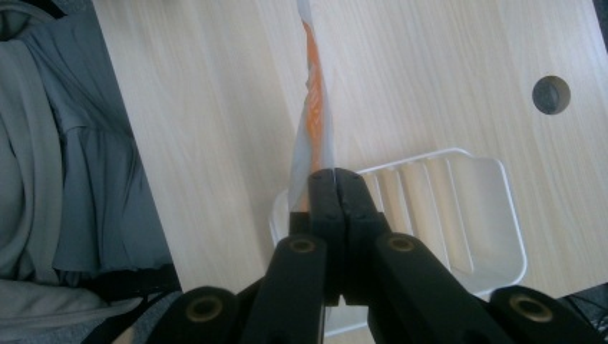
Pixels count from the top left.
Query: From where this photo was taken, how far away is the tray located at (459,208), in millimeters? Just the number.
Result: 336
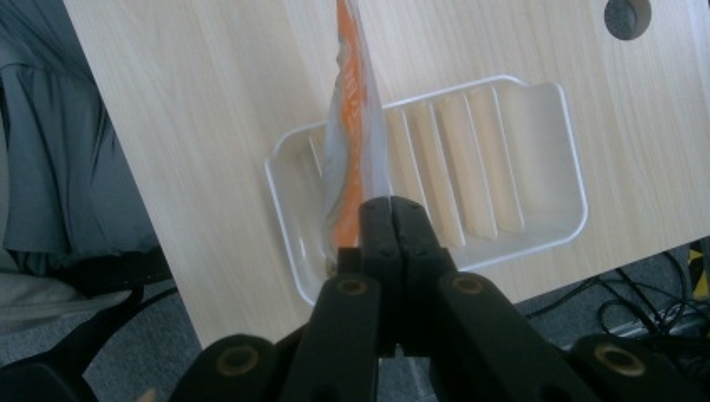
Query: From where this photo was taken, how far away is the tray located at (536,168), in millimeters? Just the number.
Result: 327
